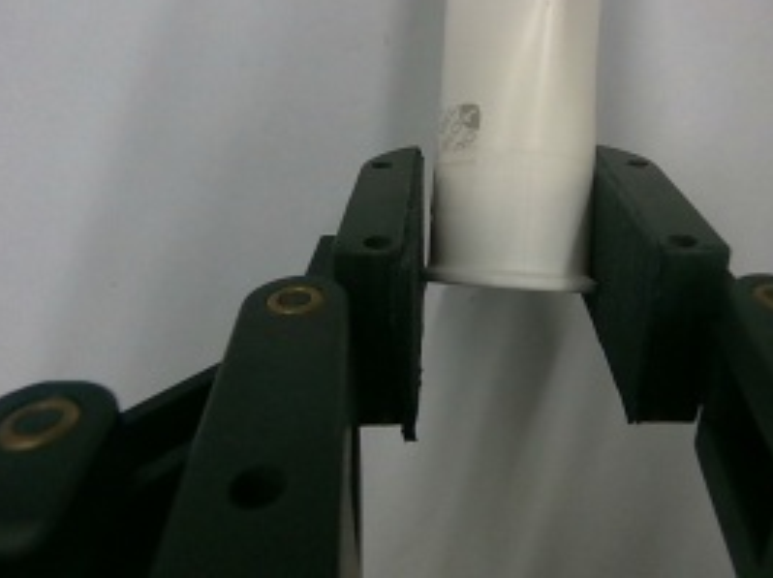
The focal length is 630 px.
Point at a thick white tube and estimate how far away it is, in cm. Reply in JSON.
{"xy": [515, 164], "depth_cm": 8.0}
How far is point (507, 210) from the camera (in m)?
0.079
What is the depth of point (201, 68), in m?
0.128
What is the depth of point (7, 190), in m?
0.129
